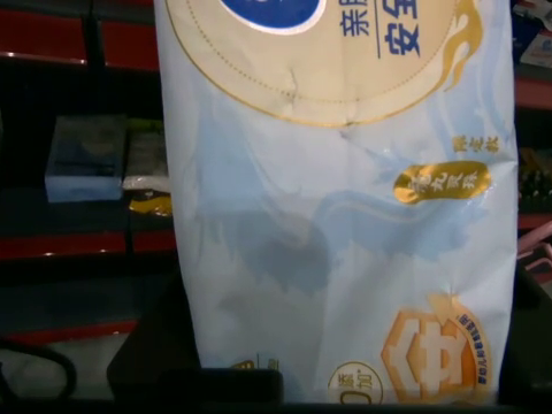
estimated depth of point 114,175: 70.6 centimeters
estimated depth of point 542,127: 104.8 centimeters
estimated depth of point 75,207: 70.7 centimeters
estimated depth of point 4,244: 66.7 centimeters
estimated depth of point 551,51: 51.5 centimeters
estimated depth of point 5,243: 66.6 centimeters
